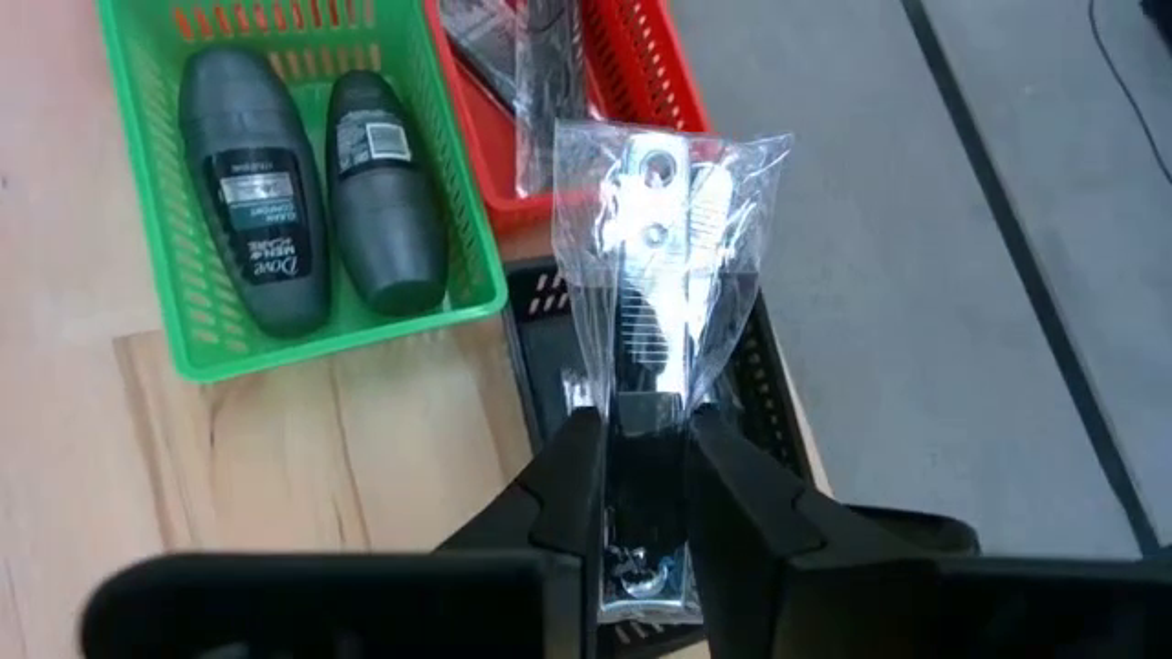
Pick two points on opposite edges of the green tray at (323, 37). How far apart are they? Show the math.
Actual size ≈ 11.1 cm
Opposite edges: (140, 194), (457, 127)
Size in the image = √((457 − 140)² + (194 − 127)²) = 324 px
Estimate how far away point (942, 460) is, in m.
1.294
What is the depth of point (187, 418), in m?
0.238
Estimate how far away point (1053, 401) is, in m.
1.410
